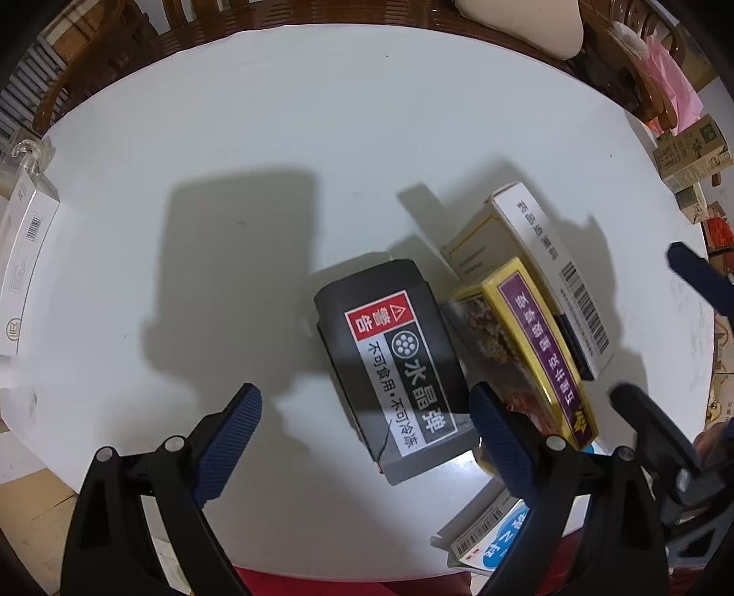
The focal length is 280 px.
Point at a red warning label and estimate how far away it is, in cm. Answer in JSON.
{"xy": [379, 315], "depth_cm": 11.6}
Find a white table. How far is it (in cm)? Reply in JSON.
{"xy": [230, 138], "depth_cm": 14.9}
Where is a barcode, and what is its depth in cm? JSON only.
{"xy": [585, 306], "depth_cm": 8.5}
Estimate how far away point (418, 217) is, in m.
0.148
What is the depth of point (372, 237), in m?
0.146
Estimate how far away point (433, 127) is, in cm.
15.5
